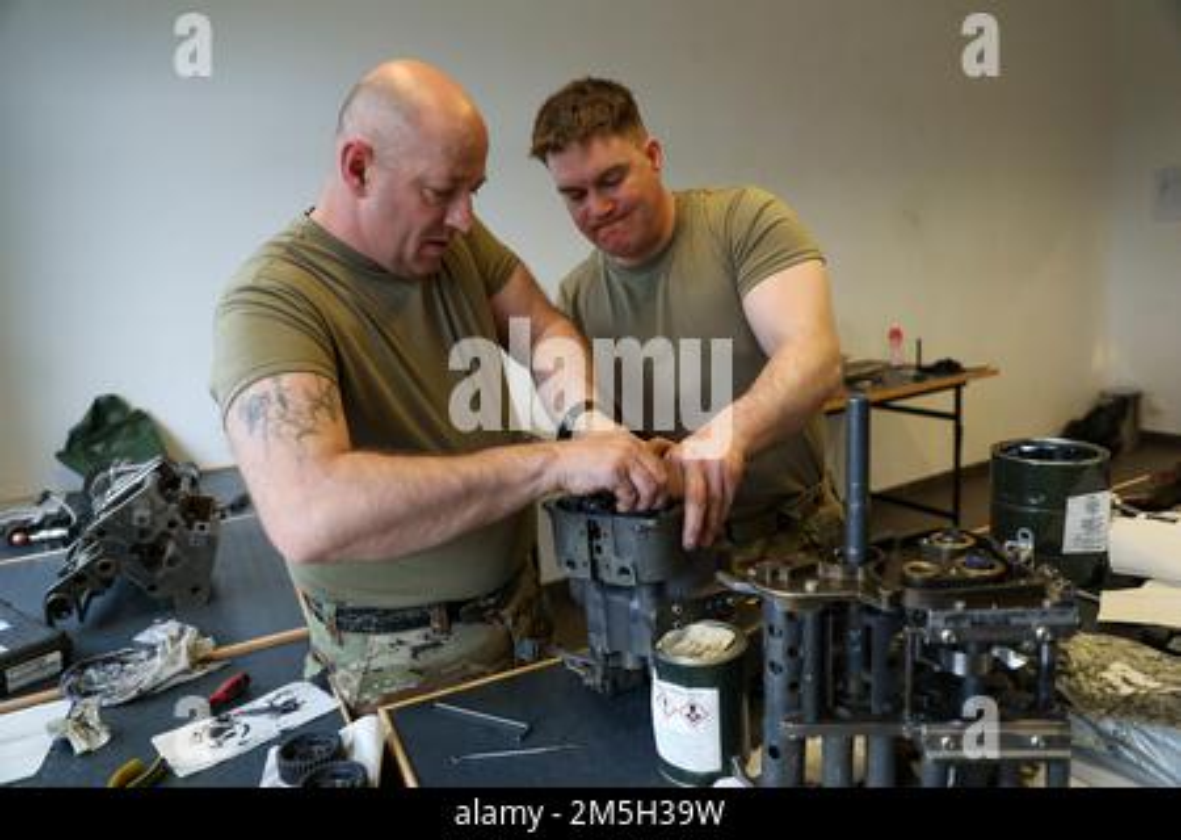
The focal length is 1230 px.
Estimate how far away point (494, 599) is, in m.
1.731
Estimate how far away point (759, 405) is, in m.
1.706
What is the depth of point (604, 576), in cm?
141.1
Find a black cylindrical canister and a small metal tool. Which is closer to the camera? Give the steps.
Black cylindrical canister: pixel (699, 702), depth ~ 125.2 cm
Small metal tool: pixel (518, 752), depth ~ 138.6 cm
Comparison: 125.2 < 138.6
Answer: black cylindrical canister
